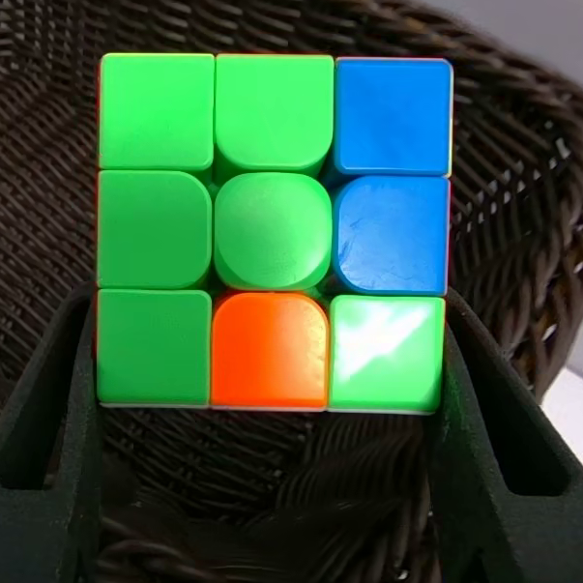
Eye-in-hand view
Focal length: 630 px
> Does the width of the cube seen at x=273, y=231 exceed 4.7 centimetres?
no
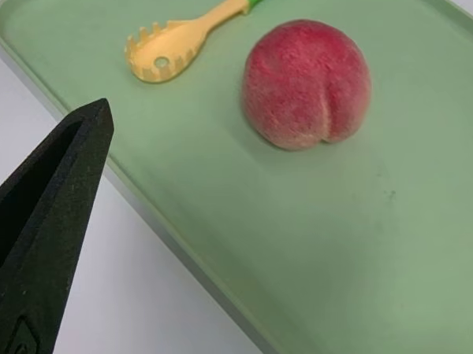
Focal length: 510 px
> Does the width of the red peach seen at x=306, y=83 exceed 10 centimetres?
no
